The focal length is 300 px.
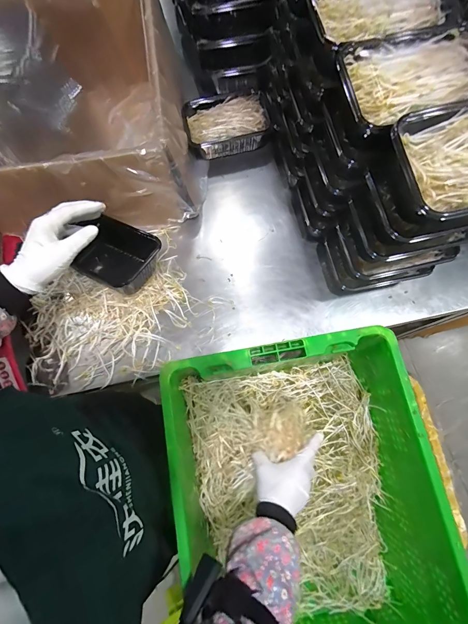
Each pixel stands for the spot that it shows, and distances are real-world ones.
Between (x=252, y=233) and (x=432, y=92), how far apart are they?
1.174 ft

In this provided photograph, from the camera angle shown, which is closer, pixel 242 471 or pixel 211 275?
pixel 242 471

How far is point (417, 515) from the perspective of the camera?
20.02 inches

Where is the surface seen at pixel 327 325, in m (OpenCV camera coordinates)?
(0.183, 0.026, 0.586)

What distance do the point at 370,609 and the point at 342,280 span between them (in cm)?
70.0

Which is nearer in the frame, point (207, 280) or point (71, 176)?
point (71, 176)

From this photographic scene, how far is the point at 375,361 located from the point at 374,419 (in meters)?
0.119

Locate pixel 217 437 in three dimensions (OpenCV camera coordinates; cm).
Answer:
(-3.1, 23.5, 55.8)

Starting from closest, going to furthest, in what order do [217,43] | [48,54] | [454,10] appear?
[454,10] < [48,54] < [217,43]

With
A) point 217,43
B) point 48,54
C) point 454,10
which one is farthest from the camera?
point 217,43

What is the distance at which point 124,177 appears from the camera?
0.483 metres

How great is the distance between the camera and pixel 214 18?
23.79 inches

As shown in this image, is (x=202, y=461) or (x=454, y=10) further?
(x=202, y=461)

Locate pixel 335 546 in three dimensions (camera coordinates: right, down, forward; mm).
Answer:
(224, 519, 662)

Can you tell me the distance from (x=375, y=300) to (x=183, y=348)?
38.9 cm

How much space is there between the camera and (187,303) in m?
0.596

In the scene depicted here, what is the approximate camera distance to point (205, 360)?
1.607 feet

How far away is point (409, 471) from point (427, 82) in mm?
567

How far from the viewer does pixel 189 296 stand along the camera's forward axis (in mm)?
599

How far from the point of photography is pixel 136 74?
0.717 metres

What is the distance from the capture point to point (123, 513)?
0.300m

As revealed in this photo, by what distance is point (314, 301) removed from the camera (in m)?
0.595

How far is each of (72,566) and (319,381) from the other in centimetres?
50.8
